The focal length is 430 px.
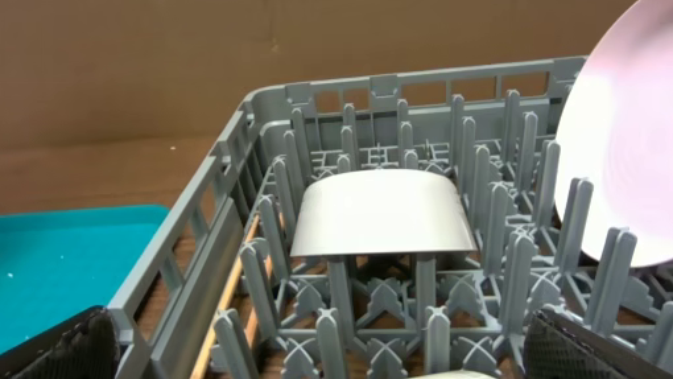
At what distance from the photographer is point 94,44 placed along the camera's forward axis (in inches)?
22.91

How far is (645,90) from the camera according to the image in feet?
1.01

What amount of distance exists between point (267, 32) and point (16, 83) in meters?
0.41

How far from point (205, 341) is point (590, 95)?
34.3 centimetres

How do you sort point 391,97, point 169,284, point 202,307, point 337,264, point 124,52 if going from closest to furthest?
point 337,264 < point 169,284 < point 202,307 < point 391,97 < point 124,52

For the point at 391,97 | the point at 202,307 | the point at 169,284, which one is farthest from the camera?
the point at 391,97

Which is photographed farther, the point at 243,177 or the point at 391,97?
the point at 391,97

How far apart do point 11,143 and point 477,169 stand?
2.424 feet

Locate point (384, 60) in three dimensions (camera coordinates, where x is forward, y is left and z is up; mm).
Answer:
(568, -64, 173)

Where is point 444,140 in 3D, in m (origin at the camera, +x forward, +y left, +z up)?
(0.482, -0.120, 0.055)

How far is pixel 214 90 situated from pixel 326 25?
187 millimetres

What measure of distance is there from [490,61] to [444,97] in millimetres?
126

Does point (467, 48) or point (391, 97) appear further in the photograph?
point (467, 48)

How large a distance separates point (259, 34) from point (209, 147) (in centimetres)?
17.2

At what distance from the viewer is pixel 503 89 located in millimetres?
479

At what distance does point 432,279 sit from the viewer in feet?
0.80

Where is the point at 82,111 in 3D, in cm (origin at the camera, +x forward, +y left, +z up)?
(64.2, 39.5, 12.1)

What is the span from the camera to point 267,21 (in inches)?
21.68

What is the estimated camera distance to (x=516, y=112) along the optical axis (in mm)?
428

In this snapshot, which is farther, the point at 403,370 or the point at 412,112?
the point at 412,112

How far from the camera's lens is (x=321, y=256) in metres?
0.24

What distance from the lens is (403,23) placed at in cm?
54.2

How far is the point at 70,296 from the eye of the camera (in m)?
0.37
